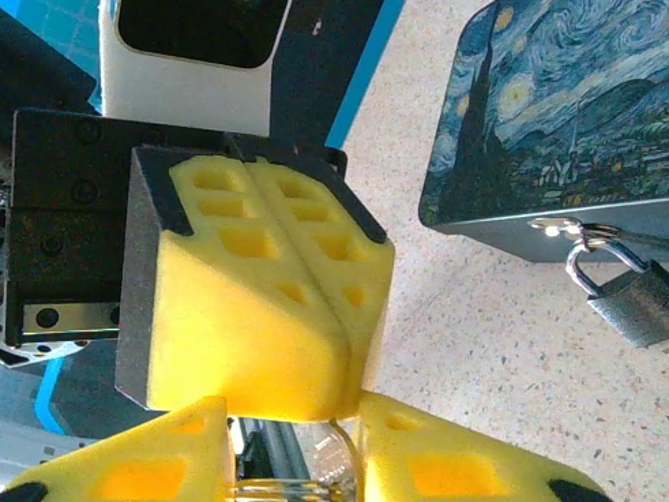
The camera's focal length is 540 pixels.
How should the gripper move sideways to line up with the padlock near (645, 300): to the left or to the right?
Answer: right
The key near (331, 456) stays put; if you carried the padlock near (645, 300) there, would you move it right or left across the image?
Answer: left
Relative to the key near (331, 456), which way is the dark blue swirl-painted tin near (583, 98) in the photo: right or left?
Answer: right
For the key near (331, 456) to reach the dark blue swirl-painted tin near (583, 98), which depth direction relative to the camera is needed: farther or closer?
Answer: farther
